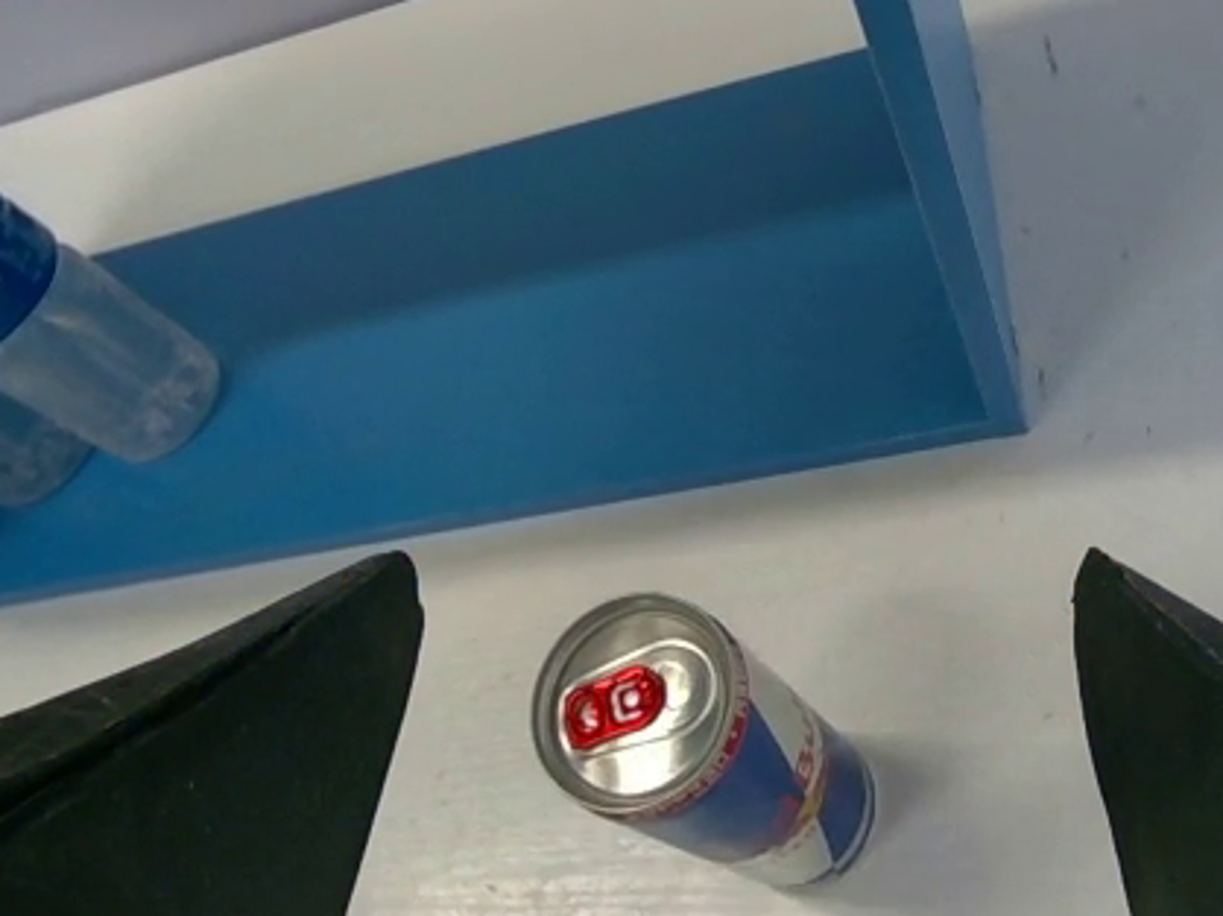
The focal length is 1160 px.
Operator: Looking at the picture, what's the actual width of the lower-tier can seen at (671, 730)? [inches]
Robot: about 1.9 in
